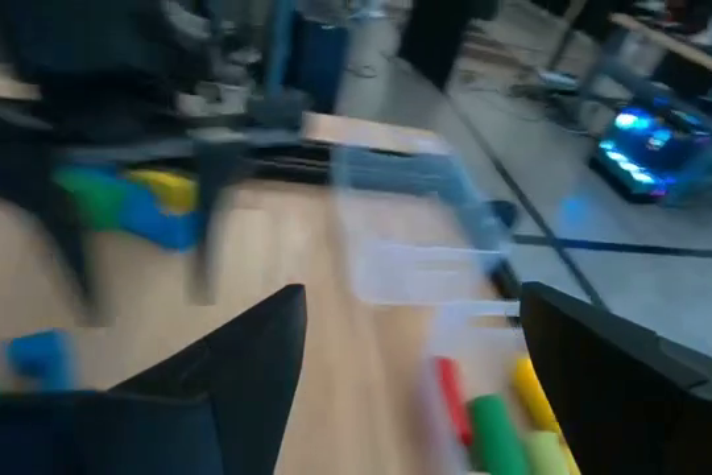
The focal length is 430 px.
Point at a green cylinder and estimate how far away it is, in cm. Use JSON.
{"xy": [499, 450], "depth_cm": 27.7}
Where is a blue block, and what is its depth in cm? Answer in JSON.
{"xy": [40, 350], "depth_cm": 25.8}
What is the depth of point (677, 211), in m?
2.863
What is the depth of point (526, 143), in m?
3.089
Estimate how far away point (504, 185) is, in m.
2.424
